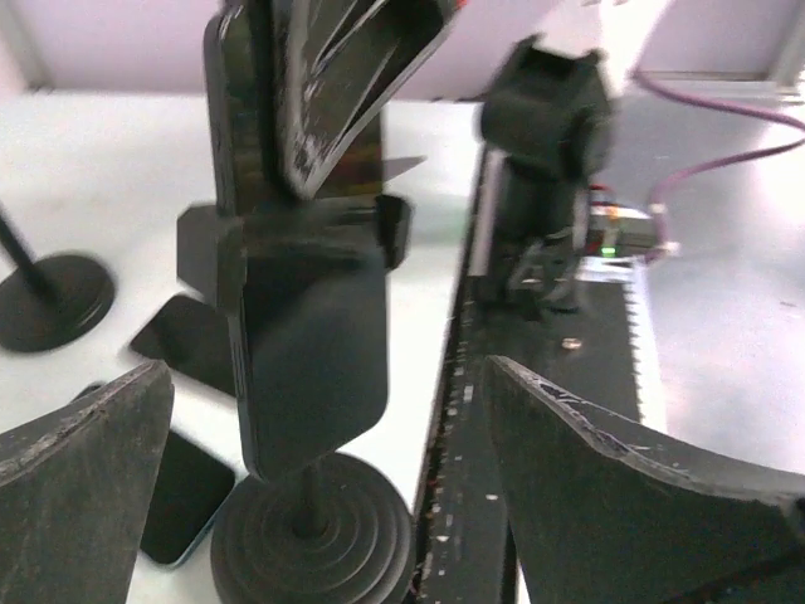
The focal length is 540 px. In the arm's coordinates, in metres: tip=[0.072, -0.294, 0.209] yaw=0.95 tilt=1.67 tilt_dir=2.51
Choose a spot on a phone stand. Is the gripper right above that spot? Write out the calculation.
Phone stand: pixel (49, 302)
Spot straight below the gripper: (364, 580)
Gap right in the picture ≈ -0.258 m
Gap up in the picture ≈ 0.234 m
Picture right, in the arm's axes = (cos(yaw), sin(yaw)) = (cos(0.95), sin(0.95)) = (0.582, 0.813)
Picture up, in the arm's axes = (-sin(yaw), cos(yaw)) = (-0.813, 0.582)
Move = gap right × picture right + gap up × picture up = -0.258 × (0.582, 0.813) + 0.234 × (-0.813, 0.582) = (-0.340, -0.074) m
New position = tip + move = (0.072, -0.294) + (-0.340, -0.074) = (-0.268, -0.368) m
Distance to move = √((-0.340)² + (-0.074)²) = 0.348 m
Lined up (within 0.02 m)? 0.348 ≥ 0.02, so no
